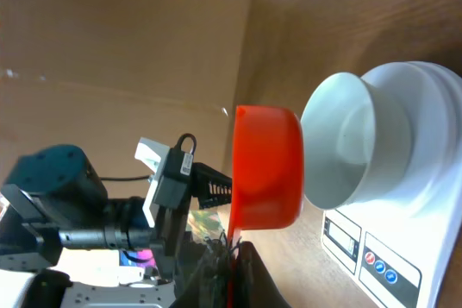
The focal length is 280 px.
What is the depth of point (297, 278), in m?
0.441
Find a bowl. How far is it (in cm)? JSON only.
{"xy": [356, 131], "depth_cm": 28.0}
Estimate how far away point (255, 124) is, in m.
0.124
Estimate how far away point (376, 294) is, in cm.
26.3
